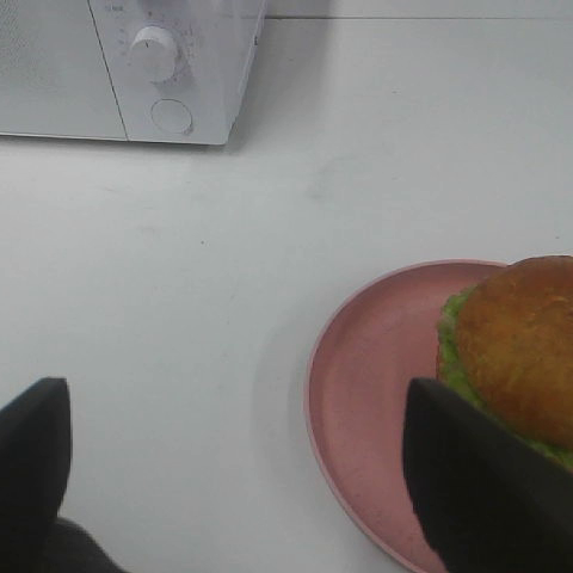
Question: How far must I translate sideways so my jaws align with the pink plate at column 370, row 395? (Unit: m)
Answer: About 0.087 metres right, I think.

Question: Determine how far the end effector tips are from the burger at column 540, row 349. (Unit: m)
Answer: Around 0.217 metres, I'd say.

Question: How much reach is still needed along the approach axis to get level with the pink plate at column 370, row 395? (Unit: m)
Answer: Still 0.217 metres.

